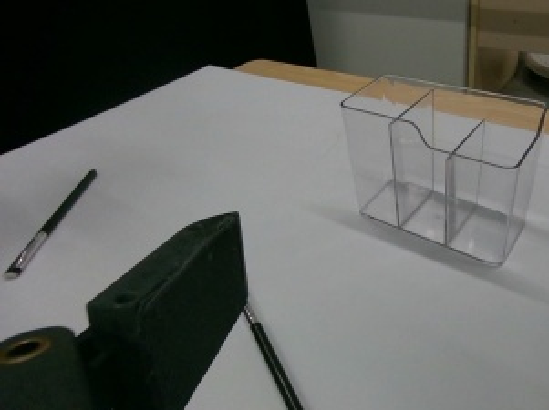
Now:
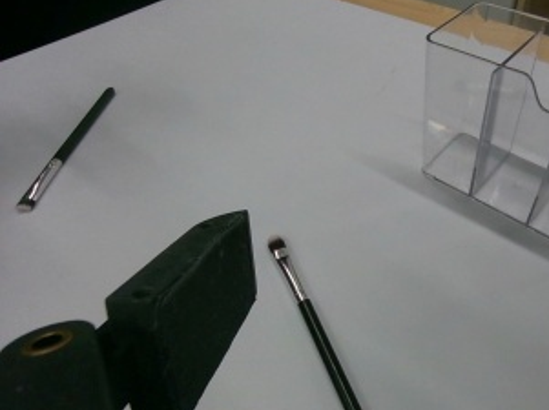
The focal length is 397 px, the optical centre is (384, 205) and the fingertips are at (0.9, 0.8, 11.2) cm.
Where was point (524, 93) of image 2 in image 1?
[417, 138]
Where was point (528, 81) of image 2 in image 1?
[414, 127]
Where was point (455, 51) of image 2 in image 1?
[360, 112]
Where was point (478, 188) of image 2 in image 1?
[405, 221]
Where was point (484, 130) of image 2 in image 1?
[396, 171]
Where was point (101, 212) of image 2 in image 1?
[81, 272]
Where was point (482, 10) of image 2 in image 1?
[388, 79]
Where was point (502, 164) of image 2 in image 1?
[427, 200]
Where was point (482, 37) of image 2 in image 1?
[392, 98]
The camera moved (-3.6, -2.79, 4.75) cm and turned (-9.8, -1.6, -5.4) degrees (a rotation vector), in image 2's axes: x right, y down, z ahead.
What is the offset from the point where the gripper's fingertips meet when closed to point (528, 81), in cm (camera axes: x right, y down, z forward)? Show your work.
Match in image 1: (414, 127)
Lens distortion: small
Corrected for the turn = (414, 127) rotated by (9.8, 1.6, 5.4) degrees = (438, 57)
Parallax in x = 438 - 528 = -90 px
Pixels from centre = 438 - 384 = 54 px
Depth = (focal length * move right - pixels from centre * move ahead) / parallax = (397 * (-3.6) - 54 * 4.75) / (-90) = (-1429.2 - 256.5) / (-90) = -1685.7 / (-90) = 18.7 cm
Right of the camera = (x - centre x) * depth / focal length = (528 - 384) * 18.7 / 397 = 6.8 cm
Down from the camera = (y - centre y) * depth / focal length = (81 - 205) * 18.7 / 397 = -5.8 cm
Offset = (right, down, depth) - fingertips = (6.8, -5.8, 18.7) - (0.9, 0.8, 11.2) = (5.9, -6.6, 7.5) cm
Between the fingers? no
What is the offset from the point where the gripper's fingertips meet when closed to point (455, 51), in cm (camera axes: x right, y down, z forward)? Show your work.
Match in image 1: (360, 112)
Lens distortion: small
Corrected for the turn = (360, 112) rotated by (9.8, 1.6, 5.4) degrees = (383, 35)
Parallax in x = 383 - 455 = -72 px
Pixels from centre = 383 - 384 = -1 px
Depth = (focal length * move right - pixels from centre * move ahead) / parallax = (397 * (-3.6) - (-1) * 4.75) / (-72) = (-1429.2 - (-4.75)) / (-72) = -1424.45 / (-72) = 19.8 cm
Right of the camera = (x - centre x) * depth / focal length = (455 - 384) * 19.8 / 397 = 3.5 cm
Down from the camera = (y - centre y) * depth / focal length = (51 - 205) * 19.8 / 397 = -7.7 cm
Offset = (right, down, depth) - fingertips = (3.5, -7.7, 19.8) - (0.9, 0.8, 11.2) = (2.6, -8.5, 8.6) cm
Between the fingers? no
